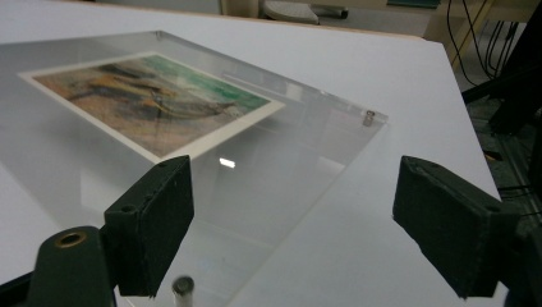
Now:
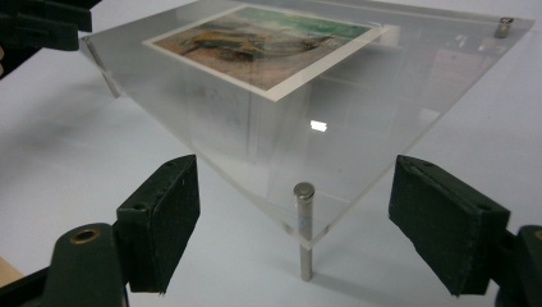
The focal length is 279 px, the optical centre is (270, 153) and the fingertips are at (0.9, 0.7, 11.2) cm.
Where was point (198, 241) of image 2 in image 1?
out of view
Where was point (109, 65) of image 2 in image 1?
out of view
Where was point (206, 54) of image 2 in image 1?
[99, 103]
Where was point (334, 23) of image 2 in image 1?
[238, 90]
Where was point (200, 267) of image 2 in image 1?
out of view
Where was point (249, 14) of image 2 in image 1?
[157, 64]
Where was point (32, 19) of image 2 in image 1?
out of view
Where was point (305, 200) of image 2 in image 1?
[182, 296]
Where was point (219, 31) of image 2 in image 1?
[120, 77]
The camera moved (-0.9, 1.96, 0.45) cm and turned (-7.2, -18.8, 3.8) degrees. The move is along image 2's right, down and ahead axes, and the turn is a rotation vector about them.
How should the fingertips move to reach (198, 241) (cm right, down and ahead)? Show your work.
Same point in image 1: out of view, so can't triangulate
Depth ≈ 17.6 cm
Right of the camera = (x − centre x) × depth ÷ focal length = (198 − 270) × 17.6 ÷ 279 = -4.5 cm
Down from the camera = (y − centre y) × depth ÷ focal length = (241 − 153) × 17.6 ÷ 279 = 5.6 cm
From the fingertips = (right, down, depth) − fingertips = (-4.5, 5.6, 17.6) − (0.9, 0.7, 11.2) = (-5.4, 4.9, 6.4) cm
Between the fingers? no
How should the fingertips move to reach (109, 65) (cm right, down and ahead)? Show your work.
Same point in image 1: out of view, so can't triangulate
Depth ≈ 24.1 cm
Right of the camera ≈ -14.1 cm
Down from the camera ≈ -7.6 cm
From the fingertips = (right, down, depth) − fingertips = (-14.1, -7.6, 24.1) − (0.9, 0.7, 11.2) = (-15.0, -8.3, 12.9) cm
Between the fingers? no
